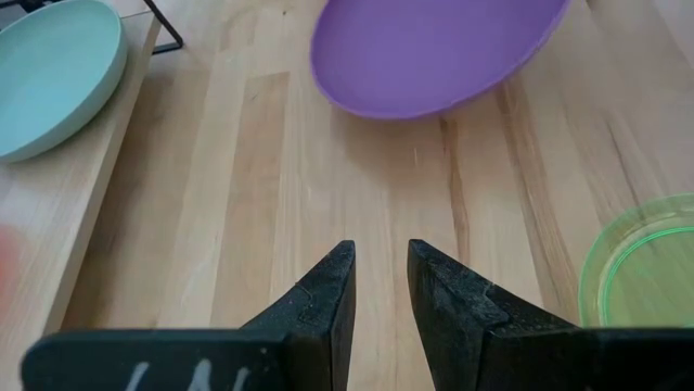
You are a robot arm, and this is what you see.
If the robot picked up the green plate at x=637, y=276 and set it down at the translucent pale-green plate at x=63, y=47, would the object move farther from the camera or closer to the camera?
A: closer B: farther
B
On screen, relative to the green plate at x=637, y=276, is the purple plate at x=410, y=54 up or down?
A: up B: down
A
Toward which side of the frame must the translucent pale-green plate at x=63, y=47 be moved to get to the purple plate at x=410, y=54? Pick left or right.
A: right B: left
A
